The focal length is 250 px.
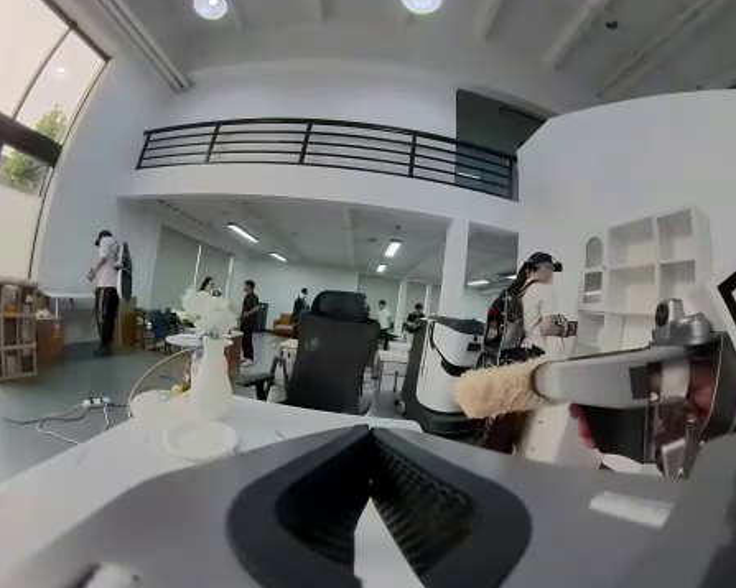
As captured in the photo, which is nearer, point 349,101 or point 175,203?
point 349,101

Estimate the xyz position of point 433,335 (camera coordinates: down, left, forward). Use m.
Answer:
(0.375, -0.604, 2.215)

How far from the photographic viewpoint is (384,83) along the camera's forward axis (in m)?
3.318

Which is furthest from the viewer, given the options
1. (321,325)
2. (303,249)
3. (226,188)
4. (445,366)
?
(303,249)

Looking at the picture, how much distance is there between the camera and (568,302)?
6.820 ft

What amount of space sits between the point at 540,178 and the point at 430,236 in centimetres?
210.3

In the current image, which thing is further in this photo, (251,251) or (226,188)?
(251,251)

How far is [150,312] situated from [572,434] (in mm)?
5867

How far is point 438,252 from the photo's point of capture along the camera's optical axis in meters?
5.246

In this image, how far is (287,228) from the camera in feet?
16.082

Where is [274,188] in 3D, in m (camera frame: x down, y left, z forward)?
(-1.369, 1.201, 2.977)

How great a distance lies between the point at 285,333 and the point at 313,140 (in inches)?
165.72

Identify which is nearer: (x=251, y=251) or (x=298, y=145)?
(x=298, y=145)

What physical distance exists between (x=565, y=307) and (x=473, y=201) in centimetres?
174.7

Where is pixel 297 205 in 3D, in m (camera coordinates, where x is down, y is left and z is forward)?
(-1.435, 1.128, 3.806)

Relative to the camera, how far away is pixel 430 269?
5.867m

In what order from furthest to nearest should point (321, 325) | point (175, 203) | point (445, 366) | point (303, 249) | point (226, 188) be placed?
point (303, 249)
point (175, 203)
point (226, 188)
point (445, 366)
point (321, 325)

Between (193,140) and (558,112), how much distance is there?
20.020 feet

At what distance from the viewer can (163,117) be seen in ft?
10.404

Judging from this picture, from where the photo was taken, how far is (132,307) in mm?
3355

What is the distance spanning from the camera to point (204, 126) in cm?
308.5

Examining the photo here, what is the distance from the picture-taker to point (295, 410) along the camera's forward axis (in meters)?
0.655

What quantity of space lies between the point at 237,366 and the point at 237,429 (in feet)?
10.339
